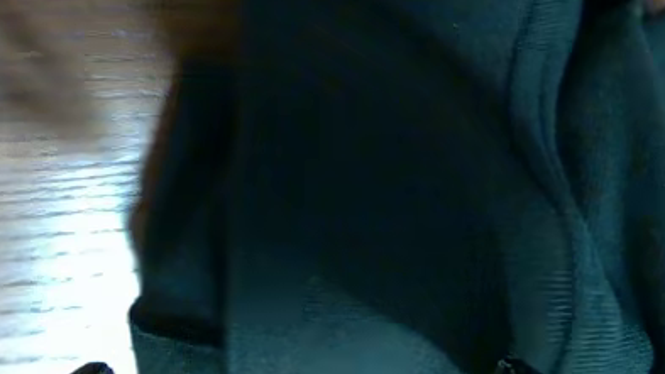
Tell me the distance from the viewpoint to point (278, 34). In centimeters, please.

Approximately 12.6 cm

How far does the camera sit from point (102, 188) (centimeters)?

Approximately 13.6 cm

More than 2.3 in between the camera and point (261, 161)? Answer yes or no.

Yes

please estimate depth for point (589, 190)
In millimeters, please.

Approximately 152 mm

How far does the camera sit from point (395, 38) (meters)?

Approximately 0.131 m

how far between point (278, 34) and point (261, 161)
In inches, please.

Approximately 1.2 in

